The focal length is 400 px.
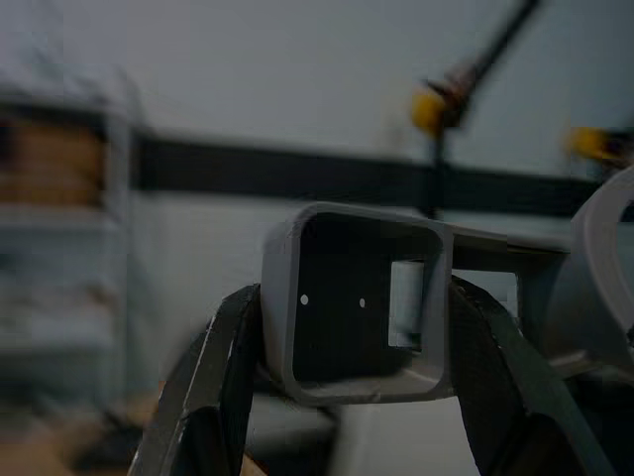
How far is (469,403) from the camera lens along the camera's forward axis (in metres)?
0.085

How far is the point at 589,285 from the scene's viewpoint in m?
0.099

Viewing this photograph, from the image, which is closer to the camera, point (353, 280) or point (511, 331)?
point (511, 331)

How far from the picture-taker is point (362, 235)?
109 millimetres

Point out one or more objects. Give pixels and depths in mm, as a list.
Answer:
- grey rectangular tube (356, 297): 117 mm

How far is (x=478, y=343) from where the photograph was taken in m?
0.083

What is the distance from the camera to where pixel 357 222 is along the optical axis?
97 mm

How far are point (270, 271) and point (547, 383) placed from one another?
2.35 inches

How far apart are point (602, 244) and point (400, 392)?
0.063 m

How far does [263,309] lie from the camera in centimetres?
9.7

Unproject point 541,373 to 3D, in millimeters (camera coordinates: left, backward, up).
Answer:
(-39, -70, -24)

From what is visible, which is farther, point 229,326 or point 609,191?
point 609,191

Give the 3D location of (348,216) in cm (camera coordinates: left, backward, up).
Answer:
(-0.7, -9.2, 0.4)

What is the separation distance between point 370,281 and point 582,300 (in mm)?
54

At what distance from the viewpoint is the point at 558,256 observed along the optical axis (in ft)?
0.355

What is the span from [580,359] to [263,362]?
3.16 inches

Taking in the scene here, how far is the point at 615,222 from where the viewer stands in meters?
0.104
